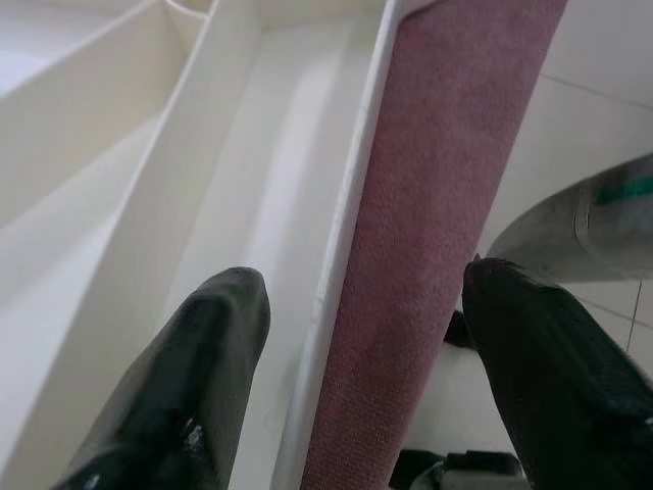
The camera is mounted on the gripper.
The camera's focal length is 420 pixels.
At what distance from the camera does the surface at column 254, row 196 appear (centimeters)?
16.6 centimeters

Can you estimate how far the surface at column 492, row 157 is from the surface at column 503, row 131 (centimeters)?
1.4 centimeters

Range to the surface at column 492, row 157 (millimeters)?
167 millimeters

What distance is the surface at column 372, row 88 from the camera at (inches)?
5.1 inches

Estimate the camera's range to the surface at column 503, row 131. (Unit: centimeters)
17.1 centimeters

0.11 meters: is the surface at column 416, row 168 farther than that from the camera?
Yes

